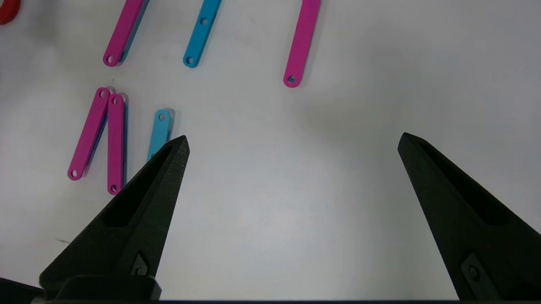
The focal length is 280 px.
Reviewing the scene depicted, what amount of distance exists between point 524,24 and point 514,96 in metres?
0.07

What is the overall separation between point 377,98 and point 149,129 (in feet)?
0.92

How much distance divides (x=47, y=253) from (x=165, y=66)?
0.31 m

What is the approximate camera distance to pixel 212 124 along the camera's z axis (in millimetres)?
338

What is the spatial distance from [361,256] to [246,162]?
6.67 inches

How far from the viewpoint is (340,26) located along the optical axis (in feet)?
1.03

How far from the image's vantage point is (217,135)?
1.105 ft

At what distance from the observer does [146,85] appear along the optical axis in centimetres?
35.2

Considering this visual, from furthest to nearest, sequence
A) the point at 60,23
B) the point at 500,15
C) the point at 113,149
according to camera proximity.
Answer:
the point at 60,23
the point at 113,149
the point at 500,15

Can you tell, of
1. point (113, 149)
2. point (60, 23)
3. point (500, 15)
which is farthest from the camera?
point (60, 23)

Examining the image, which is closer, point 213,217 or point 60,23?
point 213,217

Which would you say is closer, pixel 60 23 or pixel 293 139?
pixel 293 139

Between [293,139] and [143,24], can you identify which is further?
[143,24]

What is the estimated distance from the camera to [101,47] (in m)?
0.36

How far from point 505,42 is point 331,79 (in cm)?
18.2

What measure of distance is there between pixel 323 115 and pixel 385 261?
0.18 m

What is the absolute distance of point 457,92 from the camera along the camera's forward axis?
29.4cm

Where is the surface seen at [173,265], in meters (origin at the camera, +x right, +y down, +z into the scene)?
(-0.126, 0.140, 0.348)

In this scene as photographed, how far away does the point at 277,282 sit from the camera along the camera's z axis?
325 millimetres

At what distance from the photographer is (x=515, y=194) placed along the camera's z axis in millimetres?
285

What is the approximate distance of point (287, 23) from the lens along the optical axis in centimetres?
32.3

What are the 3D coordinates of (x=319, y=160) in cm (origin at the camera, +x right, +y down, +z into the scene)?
(5.4, 0.6, 31.7)

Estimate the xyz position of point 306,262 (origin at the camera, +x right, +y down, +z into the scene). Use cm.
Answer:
(3.9, 12.5, 31.9)
